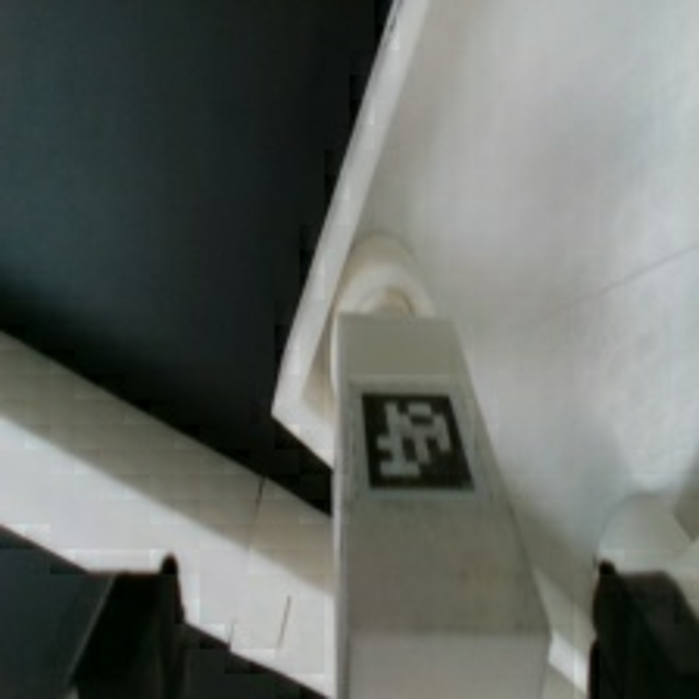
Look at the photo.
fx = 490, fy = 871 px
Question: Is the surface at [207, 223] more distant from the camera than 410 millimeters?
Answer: No

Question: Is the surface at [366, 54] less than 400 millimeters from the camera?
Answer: Yes

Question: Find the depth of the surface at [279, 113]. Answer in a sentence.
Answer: It's 169 millimeters away.

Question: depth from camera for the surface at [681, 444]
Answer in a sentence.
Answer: I'd estimate 192 millimeters.

